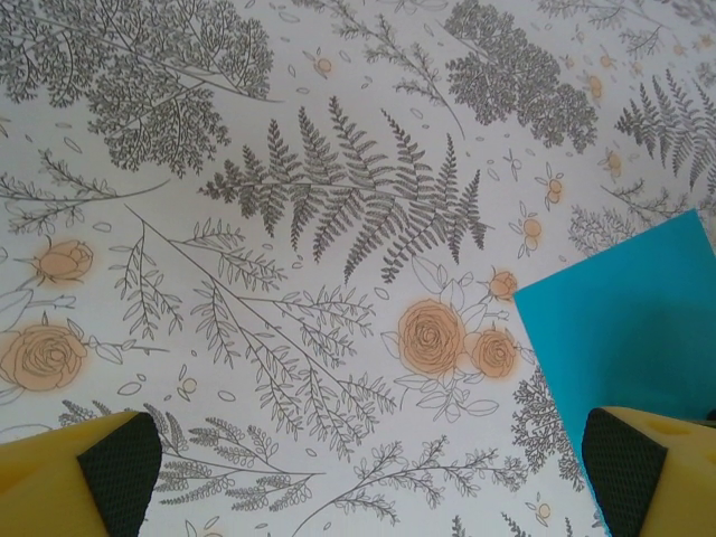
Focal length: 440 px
How far does the camera sit from the spot at (469, 250) in millimeters? Just the number.
=> 252
From where the camera is, is the sheet located at (632, 319) the more distant one compared to the spot at (157, 403)? (yes/no)
=> Yes.
Report the depth value at the spot at (356, 114). Use millimeters. Just the number.
=> 243
Report the depth value at the spot at (82, 171). Use millimeters. Just the number.
=> 191
For my depth test, please say which of the spot at (501, 105) and the spot at (677, 196) is the farther object.
=> spot at (677, 196)
What's the depth of the spot at (665, 152) in this frame in millimeters? Just the number.
=> 328
Kindly provide the distance between the sheet located at (632, 319) and the spot at (665, 152). Use millimeters. Just the number.
=> 138
